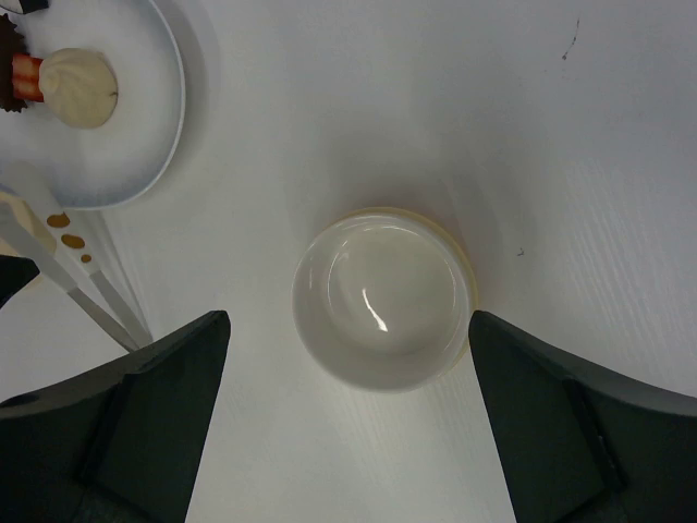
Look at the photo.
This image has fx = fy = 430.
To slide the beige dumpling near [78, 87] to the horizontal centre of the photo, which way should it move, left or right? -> right
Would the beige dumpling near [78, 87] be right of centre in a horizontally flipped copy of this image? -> yes
